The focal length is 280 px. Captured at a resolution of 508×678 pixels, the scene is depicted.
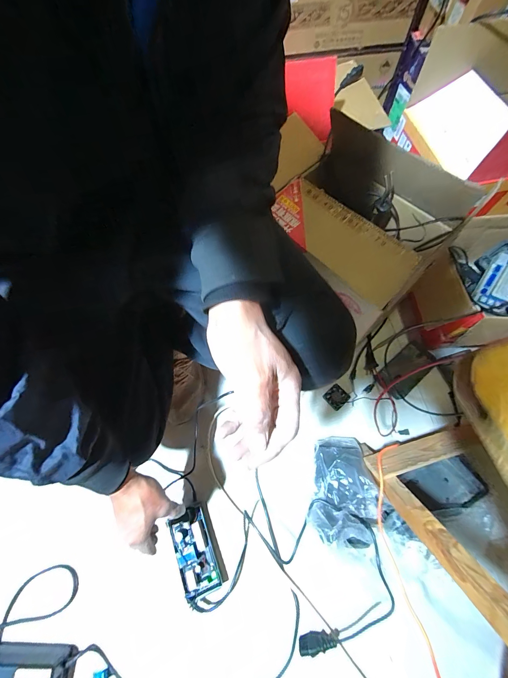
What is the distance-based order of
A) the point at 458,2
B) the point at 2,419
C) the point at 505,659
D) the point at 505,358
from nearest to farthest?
1. the point at 505,358
2. the point at 2,419
3. the point at 505,659
4. the point at 458,2

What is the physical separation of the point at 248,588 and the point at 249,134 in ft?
2.478

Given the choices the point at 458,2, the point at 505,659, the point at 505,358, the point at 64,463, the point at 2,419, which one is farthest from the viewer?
the point at 458,2

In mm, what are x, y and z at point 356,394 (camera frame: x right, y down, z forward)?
(254, 137, 693)

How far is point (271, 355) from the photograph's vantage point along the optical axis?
237 millimetres

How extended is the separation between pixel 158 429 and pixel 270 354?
33.4 centimetres

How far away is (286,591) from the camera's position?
1.801 feet

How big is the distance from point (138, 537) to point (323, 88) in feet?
2.880

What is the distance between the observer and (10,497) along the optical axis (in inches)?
25.40

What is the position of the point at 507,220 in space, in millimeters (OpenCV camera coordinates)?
(601, -280, 664)

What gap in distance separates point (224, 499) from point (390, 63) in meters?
1.179

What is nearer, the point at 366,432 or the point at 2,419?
the point at 2,419

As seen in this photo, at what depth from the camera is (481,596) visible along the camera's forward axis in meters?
0.338

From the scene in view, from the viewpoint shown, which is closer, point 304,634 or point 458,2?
point 304,634

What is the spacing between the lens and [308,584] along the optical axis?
21.51 inches

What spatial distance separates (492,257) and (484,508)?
543mm

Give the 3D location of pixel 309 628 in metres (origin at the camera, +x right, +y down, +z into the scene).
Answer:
(0.104, 0.538, 0.521)

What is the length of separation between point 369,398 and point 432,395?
6.36 inches

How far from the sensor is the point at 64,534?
0.613 meters

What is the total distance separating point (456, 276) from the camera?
594 mm

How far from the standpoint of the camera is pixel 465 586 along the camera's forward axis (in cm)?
36.3

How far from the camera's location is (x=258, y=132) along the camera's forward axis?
0.270 metres
